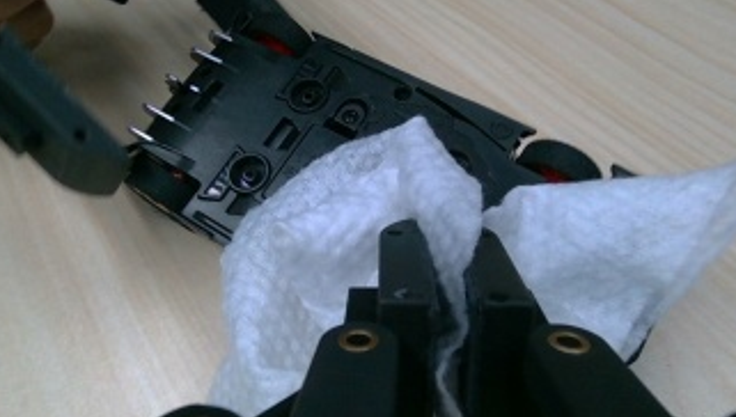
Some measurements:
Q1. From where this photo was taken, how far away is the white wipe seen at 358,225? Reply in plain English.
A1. The depth is 9.3 centimeters.

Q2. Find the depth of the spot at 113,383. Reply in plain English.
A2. That's 13.5 centimeters.

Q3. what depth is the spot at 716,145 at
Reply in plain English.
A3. I'd say 16.5 centimeters.

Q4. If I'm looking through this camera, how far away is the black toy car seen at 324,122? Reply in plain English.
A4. About 13.7 centimeters from the camera.

